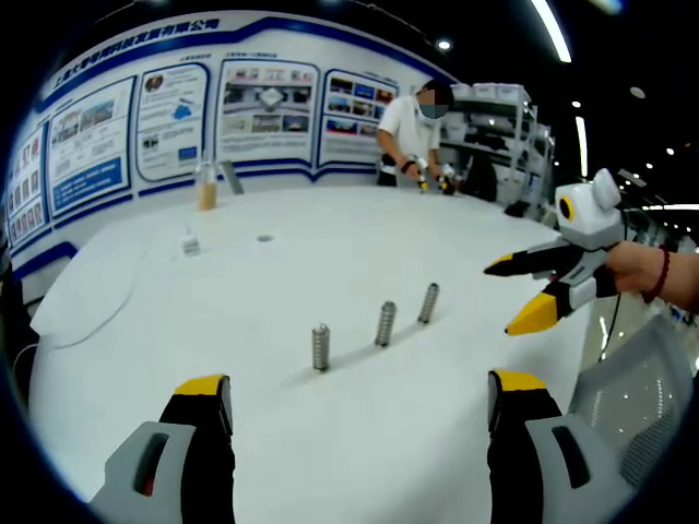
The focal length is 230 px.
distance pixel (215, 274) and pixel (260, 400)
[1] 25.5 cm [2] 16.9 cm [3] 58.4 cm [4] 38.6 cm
1
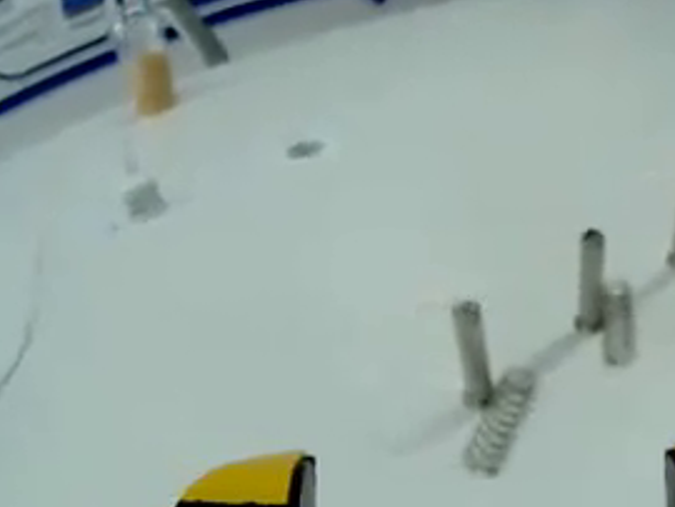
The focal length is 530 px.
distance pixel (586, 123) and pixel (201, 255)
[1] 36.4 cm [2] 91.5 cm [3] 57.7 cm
1
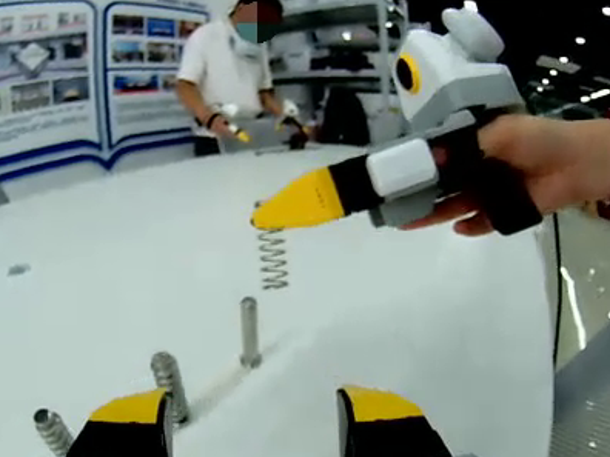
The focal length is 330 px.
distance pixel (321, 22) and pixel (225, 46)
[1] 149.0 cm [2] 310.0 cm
1
